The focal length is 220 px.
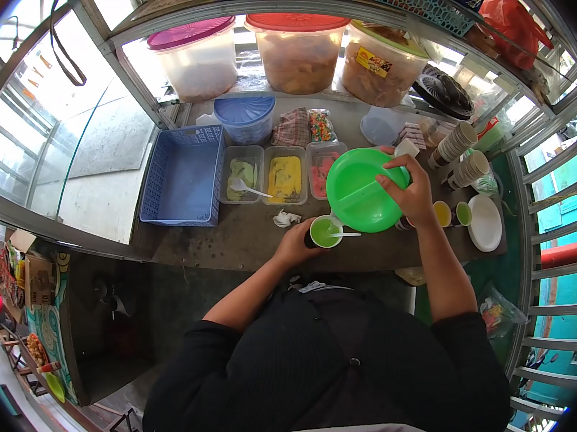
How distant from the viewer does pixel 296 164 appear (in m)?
0.634

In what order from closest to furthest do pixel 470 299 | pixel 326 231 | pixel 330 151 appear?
pixel 470 299 < pixel 326 231 < pixel 330 151

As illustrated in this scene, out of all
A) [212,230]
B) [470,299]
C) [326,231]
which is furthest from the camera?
[212,230]

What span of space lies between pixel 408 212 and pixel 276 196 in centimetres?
37.2

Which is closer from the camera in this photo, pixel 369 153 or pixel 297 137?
pixel 369 153

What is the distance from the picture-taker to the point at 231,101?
0.507m

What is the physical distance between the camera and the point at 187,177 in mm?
629

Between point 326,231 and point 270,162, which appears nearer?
point 326,231

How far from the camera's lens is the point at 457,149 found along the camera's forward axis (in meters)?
0.508

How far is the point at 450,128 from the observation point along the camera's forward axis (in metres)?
0.583

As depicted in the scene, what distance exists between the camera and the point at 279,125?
0.659 metres

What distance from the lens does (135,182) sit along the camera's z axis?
50.3 centimetres

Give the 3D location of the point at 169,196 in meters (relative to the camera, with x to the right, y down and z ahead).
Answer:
(-0.357, -0.057, 0.597)

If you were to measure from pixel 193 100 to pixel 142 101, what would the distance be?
0.140 meters

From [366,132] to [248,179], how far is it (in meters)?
0.405

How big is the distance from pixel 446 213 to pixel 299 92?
523 mm

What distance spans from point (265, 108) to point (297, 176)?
0.215 metres

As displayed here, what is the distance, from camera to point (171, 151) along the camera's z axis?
61.9 cm

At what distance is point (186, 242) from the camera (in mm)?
572

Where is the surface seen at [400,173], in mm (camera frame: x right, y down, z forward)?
(187, -70, 334)

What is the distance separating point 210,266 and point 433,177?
80.8 centimetres

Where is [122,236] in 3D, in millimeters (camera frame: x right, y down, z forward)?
(-433, 57, 460)

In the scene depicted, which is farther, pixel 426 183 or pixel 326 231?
pixel 326 231
